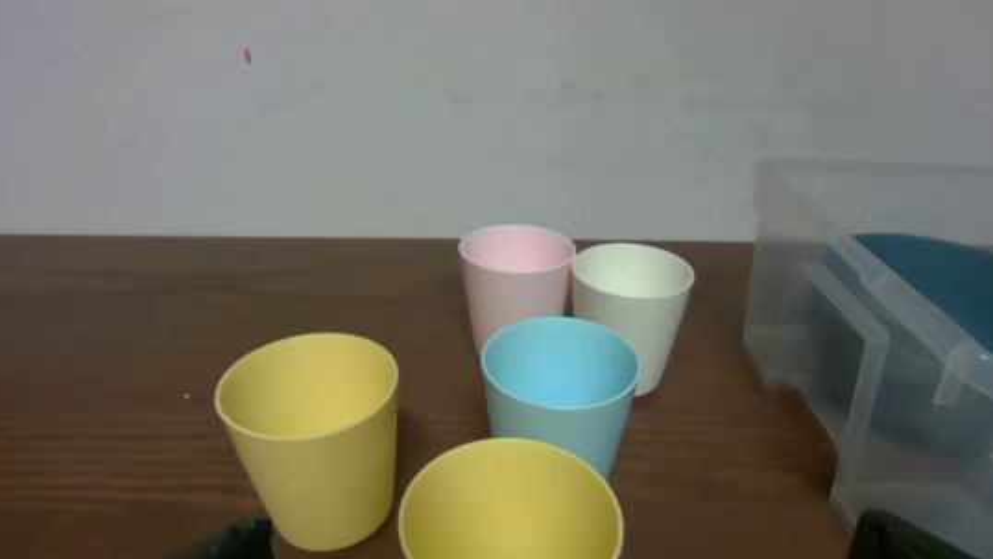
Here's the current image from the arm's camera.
- Keeping the camera still, which direction would the yellow cup near x=307, y=397 have to move to be centred left-to-right in the image? Answer left or right.
= right
- Hey, can you tell me if the yellow cup near x=307, y=397 is narrower than 3.8 cm? Answer yes or no.
= No
- Could you check if the container near x=979, y=425 is to the left or right of the yellow cup near x=307, y=397 in this image?
= right
- State whether the yellow cup near x=307, y=397 lies to the right or left of the blue cup near x=560, y=366 as seen in the image.
= left
